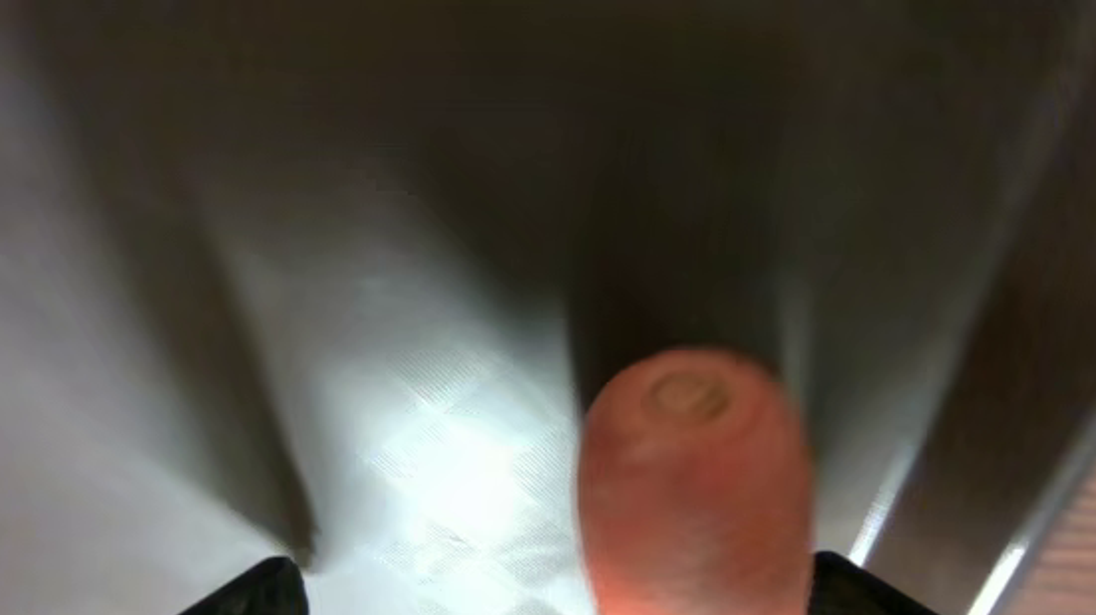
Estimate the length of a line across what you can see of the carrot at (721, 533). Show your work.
True span ≈ 2.8 cm
Edges: (581, 533), (808, 533)
Span in pixels = 808 - 581 = 227 px
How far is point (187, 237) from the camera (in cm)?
7.6
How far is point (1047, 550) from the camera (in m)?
0.119
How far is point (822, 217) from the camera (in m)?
0.082
